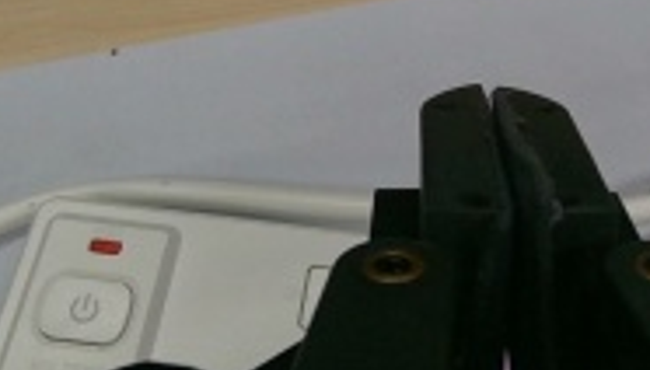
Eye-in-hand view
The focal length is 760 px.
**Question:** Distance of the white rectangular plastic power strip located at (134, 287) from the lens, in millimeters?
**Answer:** approximately 165 mm

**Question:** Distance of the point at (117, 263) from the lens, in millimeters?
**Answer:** approximately 168 mm

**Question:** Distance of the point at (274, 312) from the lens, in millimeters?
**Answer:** approximately 162 mm

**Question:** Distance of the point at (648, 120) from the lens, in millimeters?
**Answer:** approximately 201 mm

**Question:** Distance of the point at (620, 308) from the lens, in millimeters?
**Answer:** approximately 68 mm

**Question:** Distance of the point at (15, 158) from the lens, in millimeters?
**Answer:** approximately 211 mm

